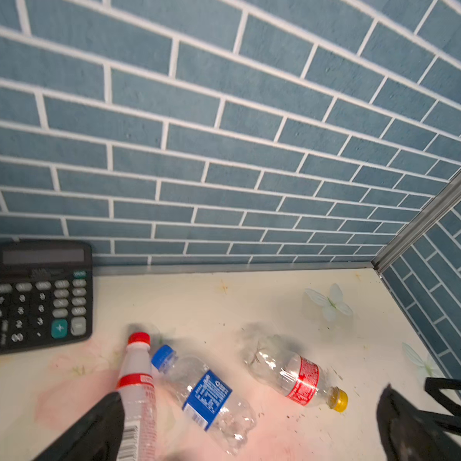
If the robot picked up the red label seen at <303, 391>, it would carry it to the pocari sweat bottle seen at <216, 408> by moving it to the left in the frame.
Which way the pocari sweat bottle moves to reach the yellow cap seen at <342, 397>, left or right in the image: right.
